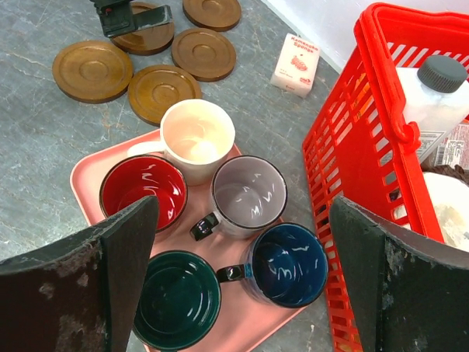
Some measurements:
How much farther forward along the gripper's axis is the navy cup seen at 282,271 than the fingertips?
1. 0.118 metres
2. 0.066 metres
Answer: 2
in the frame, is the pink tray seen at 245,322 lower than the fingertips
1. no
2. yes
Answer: 2
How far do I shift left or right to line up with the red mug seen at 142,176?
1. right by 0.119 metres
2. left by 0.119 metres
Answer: 2
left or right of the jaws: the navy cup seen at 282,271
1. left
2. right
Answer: 2
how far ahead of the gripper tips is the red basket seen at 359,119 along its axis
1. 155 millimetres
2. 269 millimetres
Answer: 1
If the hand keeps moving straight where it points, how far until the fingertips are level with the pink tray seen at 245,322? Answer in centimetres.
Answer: 0.7 centimetres
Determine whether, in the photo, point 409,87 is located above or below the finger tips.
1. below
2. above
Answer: 2
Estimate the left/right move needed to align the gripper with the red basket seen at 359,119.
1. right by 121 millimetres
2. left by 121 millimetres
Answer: 1
